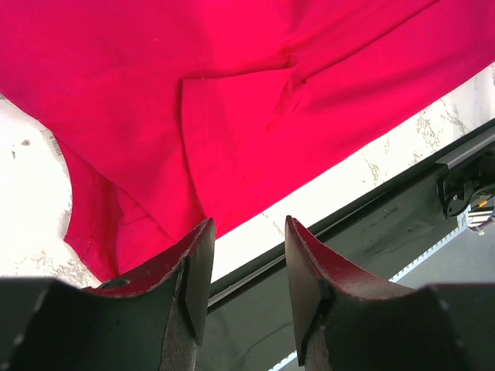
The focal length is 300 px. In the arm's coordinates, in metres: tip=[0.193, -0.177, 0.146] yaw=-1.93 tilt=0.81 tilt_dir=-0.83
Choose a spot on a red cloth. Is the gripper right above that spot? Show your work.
Red cloth: pixel (189, 111)
Spot straight below the gripper: (188, 185)
Error right in the picture: about 0.003 m
Error up in the picture: about 0.062 m
Picture right, in the arm's axes = (cos(yaw), sin(yaw)) = (cos(-1.93), sin(-1.93)) = (-0.352, -0.936)
Picture up, in the arm's axes = (-sin(yaw), cos(yaw)) = (0.936, -0.352)
Move = error right * picture right + error up * picture up = 0.003 * (-0.352, -0.936) + 0.062 * (0.936, -0.352) = (0.057, -0.025) m
New position = tip + move = (0.193, -0.177) + (0.057, -0.025) = (0.250, -0.202) m
Length of the move = sqrt(0.057^2 + (-0.025)^2) = 0.062 m
Lined up (within 0.02 m)? 0.062 >= 0.02, so no
